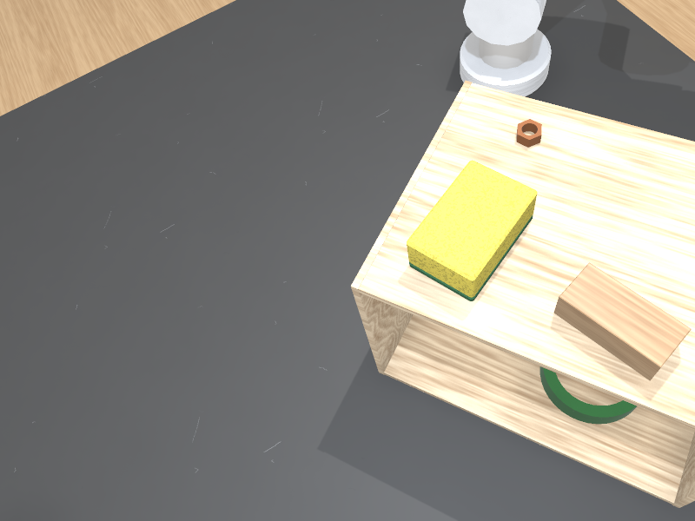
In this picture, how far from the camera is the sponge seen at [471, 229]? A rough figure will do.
46 centimetres.
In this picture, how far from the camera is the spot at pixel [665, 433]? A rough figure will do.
59 centimetres.
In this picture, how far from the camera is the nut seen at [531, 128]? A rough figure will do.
53 centimetres.
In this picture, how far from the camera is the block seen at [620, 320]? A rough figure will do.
42 centimetres.
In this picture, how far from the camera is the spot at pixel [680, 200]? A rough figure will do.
48 centimetres.
